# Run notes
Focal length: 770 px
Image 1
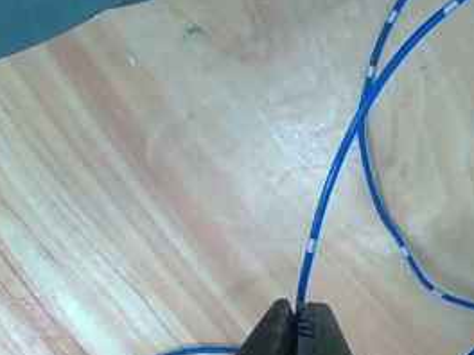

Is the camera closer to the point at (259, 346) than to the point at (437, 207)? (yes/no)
yes

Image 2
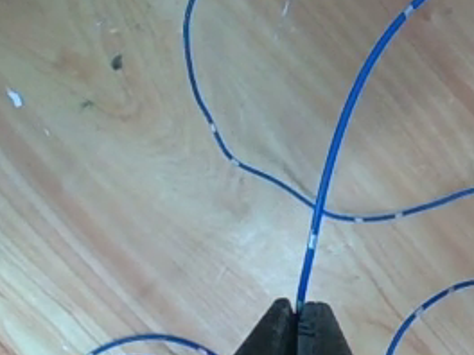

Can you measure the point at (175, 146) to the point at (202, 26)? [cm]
4.1 centimeters

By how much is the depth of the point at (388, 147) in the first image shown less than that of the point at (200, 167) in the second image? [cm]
8.9 centimeters

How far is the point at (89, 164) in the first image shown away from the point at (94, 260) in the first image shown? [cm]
2.9 centimeters

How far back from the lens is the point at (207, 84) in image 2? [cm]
26.2 centimeters

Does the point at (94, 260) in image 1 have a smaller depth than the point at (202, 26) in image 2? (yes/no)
yes

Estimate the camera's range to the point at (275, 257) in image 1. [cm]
19.9 centimeters

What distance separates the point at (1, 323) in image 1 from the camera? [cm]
23.6 centimeters

